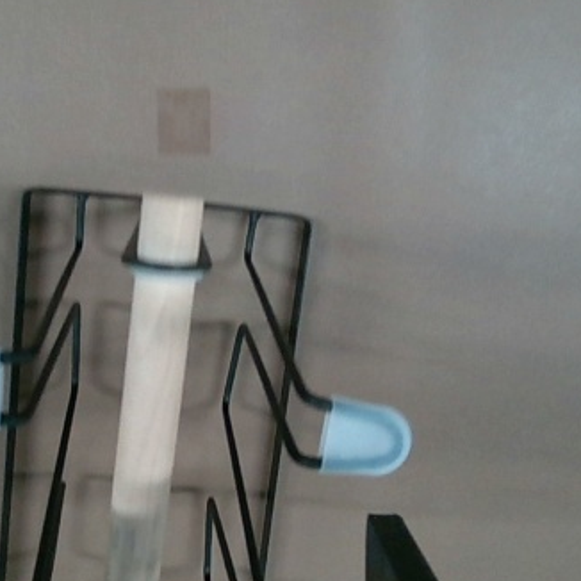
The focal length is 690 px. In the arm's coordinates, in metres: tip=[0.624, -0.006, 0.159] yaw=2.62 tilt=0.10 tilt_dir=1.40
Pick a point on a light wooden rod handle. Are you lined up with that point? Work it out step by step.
Light wooden rod handle: pixel (141, 423)
Spot straight below the gripper: (168, 454)
Offset right in the image ≈ -0.007 m
Offset up in the image ≈ 0.011 m
Image right, in the arm's axes = (cos(yaw), sin(yaw)) = (cos(2.62), sin(2.62)) = (-0.867, 0.498)
Image up, in the arm's axes = (-sin(yaw), cos(yaw)) = (-0.498, -0.867)
Move = offset right × image right + offset up × image up = -0.007 × (-0.867, 0.498) + 0.011 × (-0.498, -0.867) = (0.001, -0.013) m
Target = tip + move = (0.624, -0.006) + (0.001, -0.013) = (0.625, -0.019) m
Length of the move = √(0.001² + (-0.013)²) = 0.013 m
Lined up (within 0.02 m)? 0.013 < 0.02, so yes
